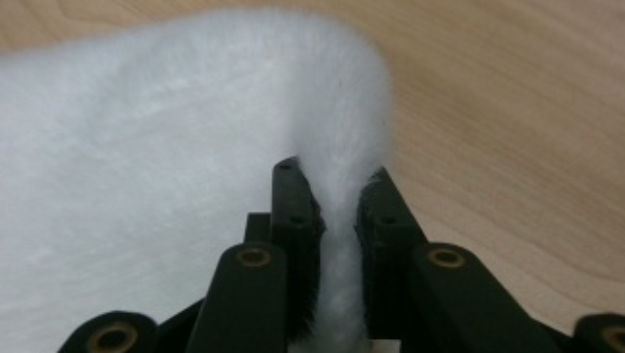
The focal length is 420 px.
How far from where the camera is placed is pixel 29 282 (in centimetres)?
13.3

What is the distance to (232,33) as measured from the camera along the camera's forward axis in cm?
15.1

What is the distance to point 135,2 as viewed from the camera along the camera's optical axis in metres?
0.164

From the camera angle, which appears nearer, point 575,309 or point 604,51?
point 575,309

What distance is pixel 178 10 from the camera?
162 millimetres

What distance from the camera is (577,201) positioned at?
0.467 feet

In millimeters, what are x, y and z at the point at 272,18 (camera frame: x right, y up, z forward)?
(-15, 61, 158)

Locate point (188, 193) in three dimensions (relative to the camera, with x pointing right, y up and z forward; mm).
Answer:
(-38, -5, 127)

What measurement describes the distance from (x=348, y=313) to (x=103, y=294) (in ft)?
0.253

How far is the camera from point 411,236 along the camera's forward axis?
0.257 ft

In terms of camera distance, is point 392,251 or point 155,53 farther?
point 155,53

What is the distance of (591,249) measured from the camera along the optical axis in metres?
0.138

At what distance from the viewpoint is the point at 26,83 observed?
15.3 cm

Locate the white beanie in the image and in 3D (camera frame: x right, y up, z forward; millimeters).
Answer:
(95, 184), at (-75, -3, 141)

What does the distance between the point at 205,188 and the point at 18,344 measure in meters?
0.077

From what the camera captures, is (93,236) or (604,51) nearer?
(93,236)

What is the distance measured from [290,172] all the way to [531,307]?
8.8cm

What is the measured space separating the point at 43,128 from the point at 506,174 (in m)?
0.165
